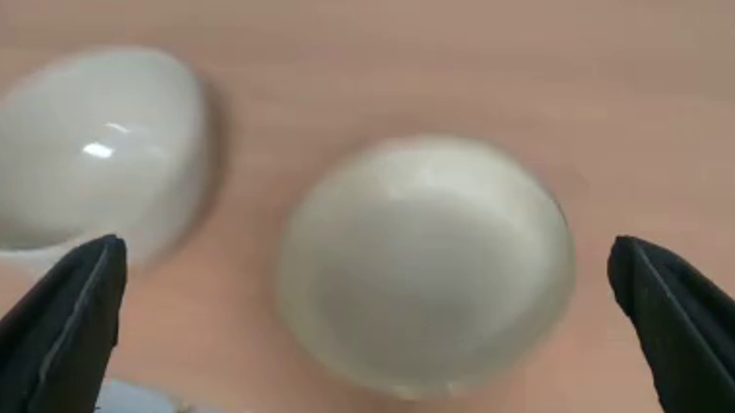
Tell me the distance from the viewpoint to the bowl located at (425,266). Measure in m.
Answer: 0.331 m.
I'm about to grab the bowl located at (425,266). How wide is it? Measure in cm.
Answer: 14.0 cm.
